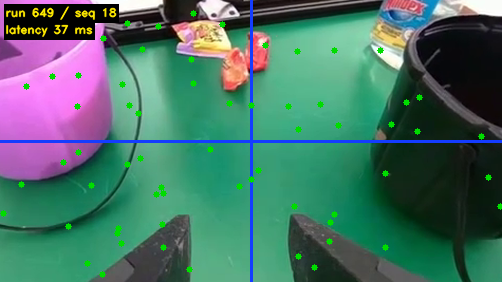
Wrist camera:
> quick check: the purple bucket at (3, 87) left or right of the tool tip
Left.
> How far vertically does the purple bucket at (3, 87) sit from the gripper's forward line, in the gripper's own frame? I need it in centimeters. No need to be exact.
Up: 3 cm.
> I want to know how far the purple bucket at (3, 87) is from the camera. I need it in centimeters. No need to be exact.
24 cm.
